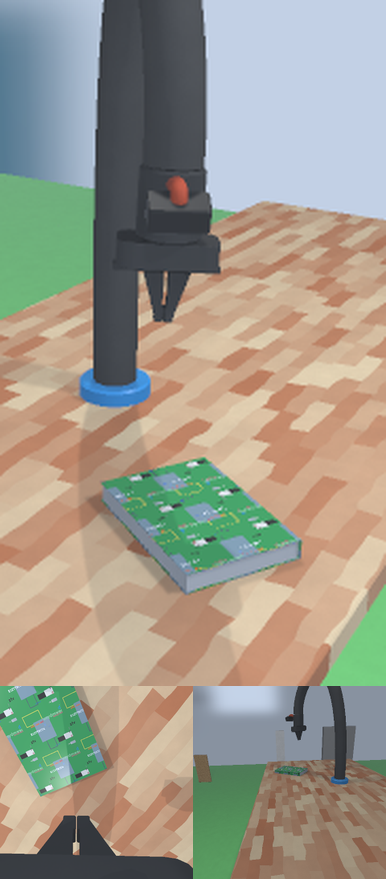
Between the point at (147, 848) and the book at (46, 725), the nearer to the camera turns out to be the book at (46, 725).
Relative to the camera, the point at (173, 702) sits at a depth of 31.0 cm.
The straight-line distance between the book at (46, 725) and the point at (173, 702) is 20.0 cm.
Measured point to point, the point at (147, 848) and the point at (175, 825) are 7.4 cm apart.
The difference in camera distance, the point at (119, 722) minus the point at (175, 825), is -9.2 cm.
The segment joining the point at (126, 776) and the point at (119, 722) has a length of 9.5 cm.
